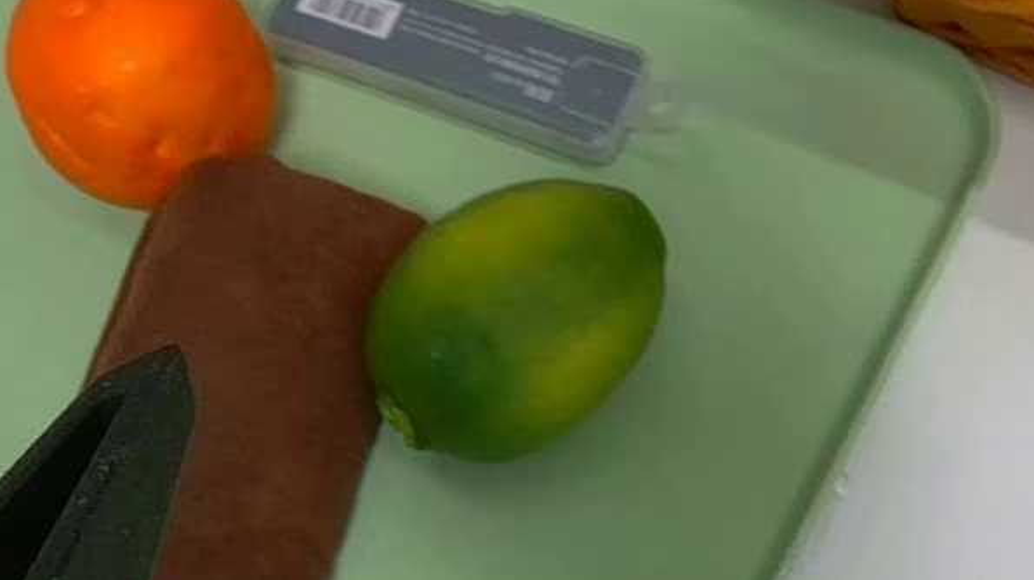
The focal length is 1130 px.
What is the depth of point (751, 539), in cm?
31.0
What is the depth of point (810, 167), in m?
0.337
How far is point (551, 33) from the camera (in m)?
0.348
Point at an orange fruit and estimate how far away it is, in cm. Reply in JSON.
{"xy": [139, 68], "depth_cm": 30.8}
